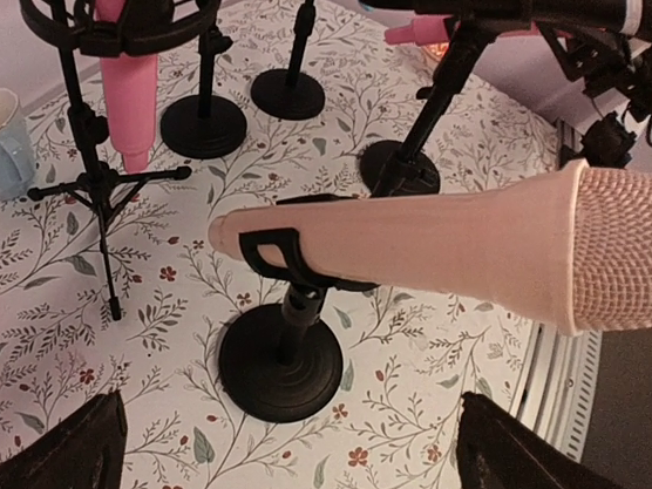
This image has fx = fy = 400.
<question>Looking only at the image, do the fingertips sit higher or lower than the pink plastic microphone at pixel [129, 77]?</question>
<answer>Lower</answer>
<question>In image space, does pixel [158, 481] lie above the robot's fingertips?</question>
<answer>No</answer>
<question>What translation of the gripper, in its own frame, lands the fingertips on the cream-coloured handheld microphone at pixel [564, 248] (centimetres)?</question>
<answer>6.5cm to the right, 4.7cm up and 0.6cm forward</answer>
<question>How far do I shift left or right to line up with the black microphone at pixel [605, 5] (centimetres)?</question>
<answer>17.2cm to the right</answer>
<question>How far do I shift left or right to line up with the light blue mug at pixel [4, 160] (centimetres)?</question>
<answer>28.5cm to the left</answer>
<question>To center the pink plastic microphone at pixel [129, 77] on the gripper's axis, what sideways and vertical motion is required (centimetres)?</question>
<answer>8.7cm to the left and 7.2cm up</answer>
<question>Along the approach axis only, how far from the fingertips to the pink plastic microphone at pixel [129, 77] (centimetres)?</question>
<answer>About 14.8cm</answer>
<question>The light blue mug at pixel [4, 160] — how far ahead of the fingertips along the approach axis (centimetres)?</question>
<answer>About 25.8cm</answer>
